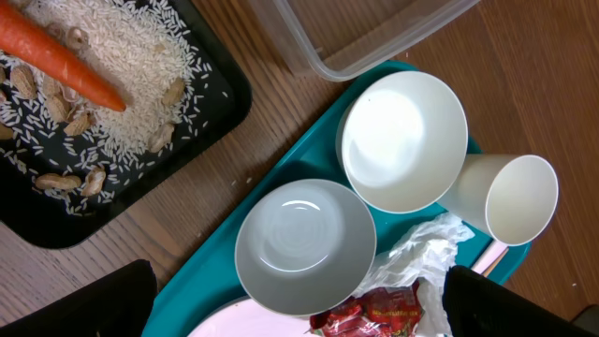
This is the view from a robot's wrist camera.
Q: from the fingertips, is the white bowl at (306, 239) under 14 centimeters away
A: nope
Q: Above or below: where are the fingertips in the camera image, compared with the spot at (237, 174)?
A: below
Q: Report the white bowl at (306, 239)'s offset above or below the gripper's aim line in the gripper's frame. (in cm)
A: down: 11.8 centimeters
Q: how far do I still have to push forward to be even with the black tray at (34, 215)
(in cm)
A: 10.8 centimeters
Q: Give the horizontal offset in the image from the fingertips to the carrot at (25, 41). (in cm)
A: left: 17.0 centimeters
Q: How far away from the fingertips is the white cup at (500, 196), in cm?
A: 27.4 centimeters
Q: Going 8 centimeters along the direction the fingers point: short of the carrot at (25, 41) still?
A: yep
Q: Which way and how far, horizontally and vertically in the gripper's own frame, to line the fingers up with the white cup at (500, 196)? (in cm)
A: right: 19.2 centimeters and down: 7.9 centimeters
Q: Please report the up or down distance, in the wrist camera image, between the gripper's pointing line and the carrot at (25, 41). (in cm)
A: up: 6.1 centimeters
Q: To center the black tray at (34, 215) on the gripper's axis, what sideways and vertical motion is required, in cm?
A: left: 19.1 centimeters and down: 5.3 centimeters
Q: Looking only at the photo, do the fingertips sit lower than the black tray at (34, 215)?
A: yep
